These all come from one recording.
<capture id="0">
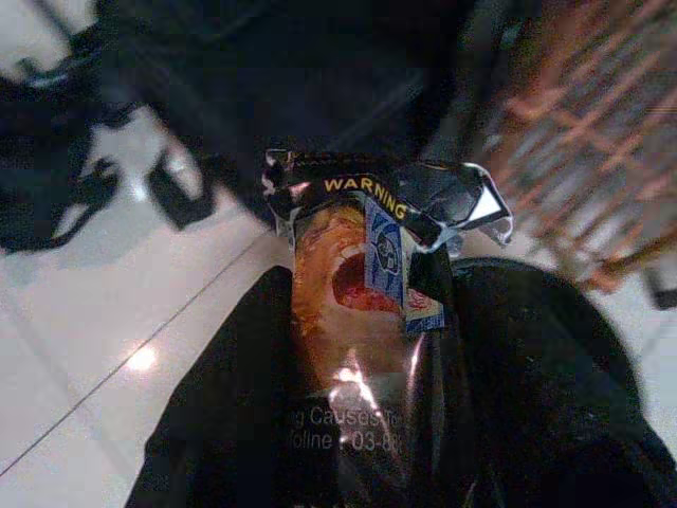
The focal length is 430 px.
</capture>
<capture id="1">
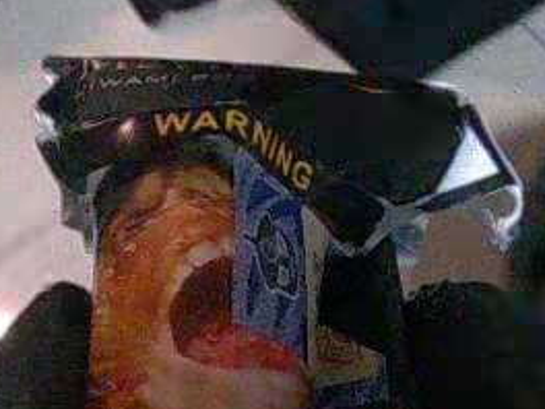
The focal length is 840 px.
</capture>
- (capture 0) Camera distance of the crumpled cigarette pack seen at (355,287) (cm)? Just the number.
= 8.4
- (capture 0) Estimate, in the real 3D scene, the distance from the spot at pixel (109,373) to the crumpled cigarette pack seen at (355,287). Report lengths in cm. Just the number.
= 70.0
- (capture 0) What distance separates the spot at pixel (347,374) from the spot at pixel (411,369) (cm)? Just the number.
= 1.2
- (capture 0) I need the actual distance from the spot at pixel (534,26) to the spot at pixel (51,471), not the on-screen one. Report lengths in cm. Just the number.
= 82.6
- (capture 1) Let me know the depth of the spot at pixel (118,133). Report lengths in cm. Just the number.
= 9.6
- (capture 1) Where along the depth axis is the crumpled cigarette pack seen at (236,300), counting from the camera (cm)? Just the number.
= 8.1
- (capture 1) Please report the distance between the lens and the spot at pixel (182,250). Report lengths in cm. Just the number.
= 8.4
